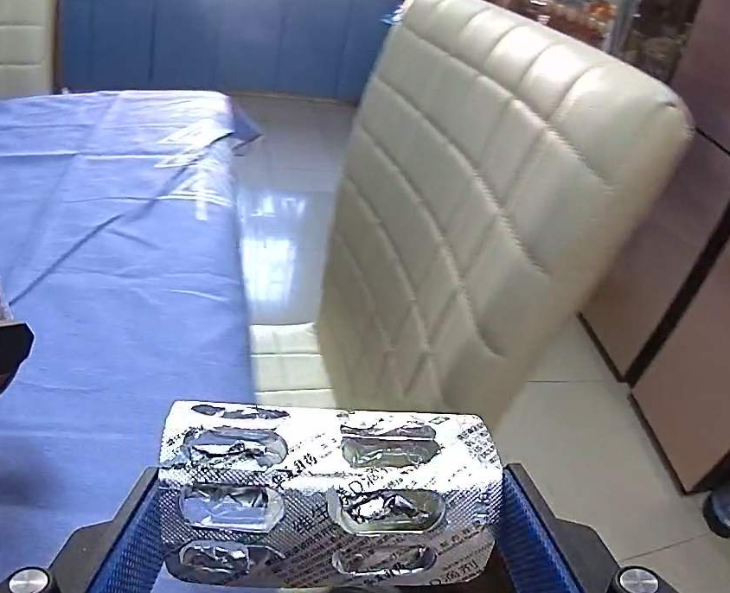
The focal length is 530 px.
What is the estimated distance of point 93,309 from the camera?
296mm

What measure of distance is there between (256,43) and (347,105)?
0.684m

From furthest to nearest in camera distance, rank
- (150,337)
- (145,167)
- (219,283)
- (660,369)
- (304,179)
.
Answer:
(304,179) > (660,369) > (145,167) > (219,283) > (150,337)

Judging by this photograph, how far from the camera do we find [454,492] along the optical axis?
0.106 m

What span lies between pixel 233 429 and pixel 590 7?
201.4cm

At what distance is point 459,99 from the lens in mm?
424

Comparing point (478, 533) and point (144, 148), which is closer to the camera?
point (478, 533)

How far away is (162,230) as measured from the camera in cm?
37.6

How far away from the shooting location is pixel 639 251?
4.896ft

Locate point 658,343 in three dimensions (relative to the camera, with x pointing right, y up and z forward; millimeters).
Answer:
(868, -120, 1402)

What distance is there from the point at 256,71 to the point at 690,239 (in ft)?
8.297

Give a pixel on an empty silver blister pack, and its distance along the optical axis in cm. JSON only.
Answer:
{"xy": [325, 491], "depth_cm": 10.2}

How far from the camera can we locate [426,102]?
47.4 centimetres

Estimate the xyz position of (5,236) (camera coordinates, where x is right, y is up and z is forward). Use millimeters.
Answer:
(-268, 52, 335)

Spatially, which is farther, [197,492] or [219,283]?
[219,283]

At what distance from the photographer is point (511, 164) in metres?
0.341

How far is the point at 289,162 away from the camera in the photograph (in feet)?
7.669

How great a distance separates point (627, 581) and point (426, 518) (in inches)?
1.85
